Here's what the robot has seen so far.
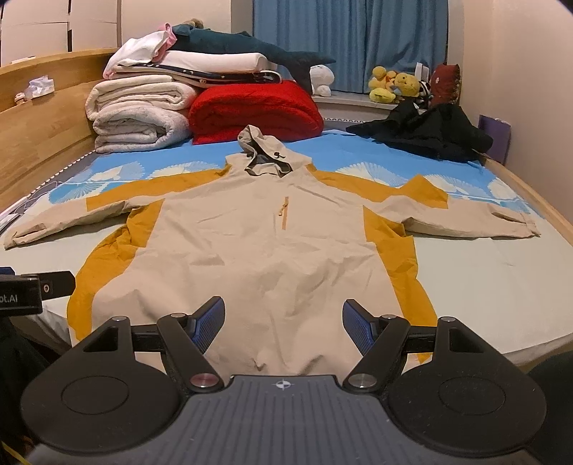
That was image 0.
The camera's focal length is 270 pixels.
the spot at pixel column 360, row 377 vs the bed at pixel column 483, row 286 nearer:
spot at pixel column 360, row 377
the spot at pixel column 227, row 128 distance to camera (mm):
1082
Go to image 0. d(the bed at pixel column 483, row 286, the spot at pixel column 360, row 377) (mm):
475
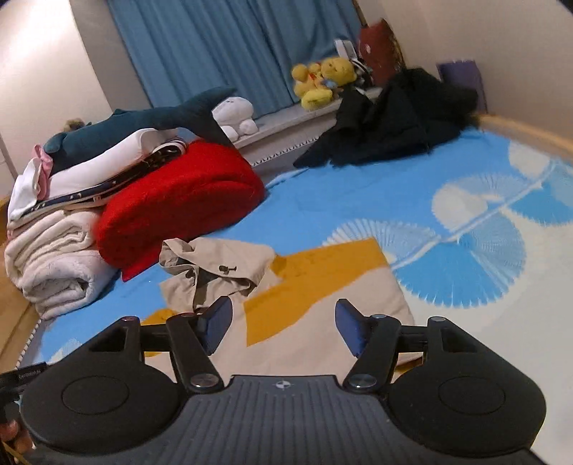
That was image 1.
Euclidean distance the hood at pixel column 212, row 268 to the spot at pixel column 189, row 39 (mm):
1784
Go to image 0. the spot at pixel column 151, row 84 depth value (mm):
982
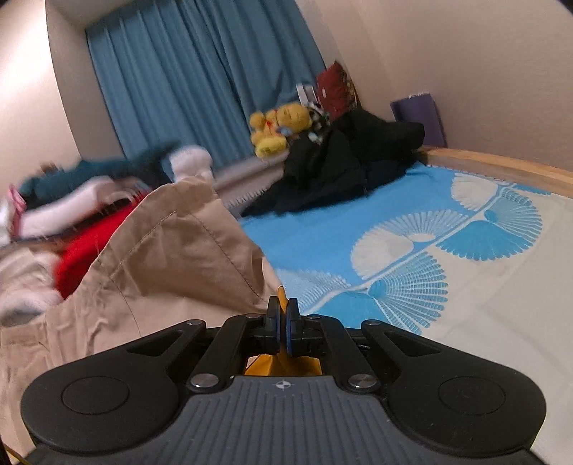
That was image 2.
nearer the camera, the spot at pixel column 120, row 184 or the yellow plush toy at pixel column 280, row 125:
spot at pixel column 120, row 184
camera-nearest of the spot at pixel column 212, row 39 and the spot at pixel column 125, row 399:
spot at pixel column 125, row 399
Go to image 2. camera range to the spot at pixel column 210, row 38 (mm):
1557
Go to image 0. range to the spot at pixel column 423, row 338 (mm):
78
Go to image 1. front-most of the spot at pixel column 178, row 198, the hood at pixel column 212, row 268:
hood at pixel column 212, row 268
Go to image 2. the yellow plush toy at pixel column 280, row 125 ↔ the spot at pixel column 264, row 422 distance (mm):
1474
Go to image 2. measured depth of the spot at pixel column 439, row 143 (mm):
1083
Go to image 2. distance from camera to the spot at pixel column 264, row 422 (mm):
43
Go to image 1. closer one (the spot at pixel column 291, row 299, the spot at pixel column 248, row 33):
spot at pixel column 291, row 299
